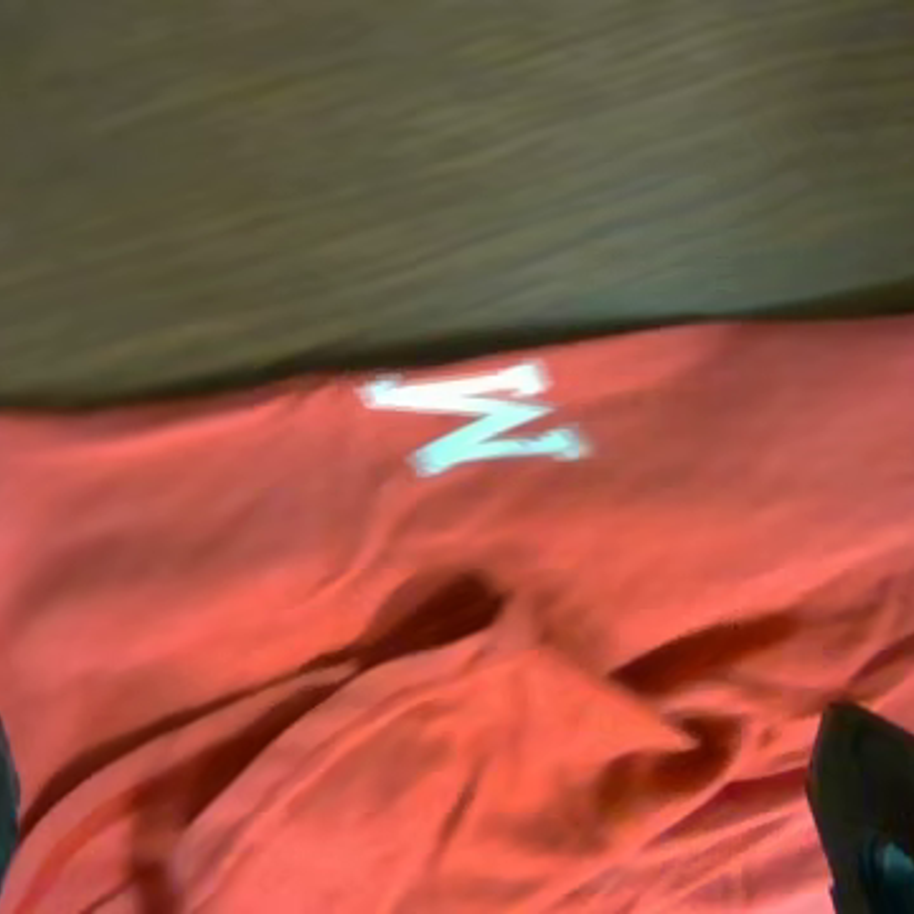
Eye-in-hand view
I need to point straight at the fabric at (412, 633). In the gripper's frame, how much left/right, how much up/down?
Left: 0.1 centimeters and down: 5.9 centimeters.
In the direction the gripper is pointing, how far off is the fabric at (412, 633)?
9.7 centimeters.
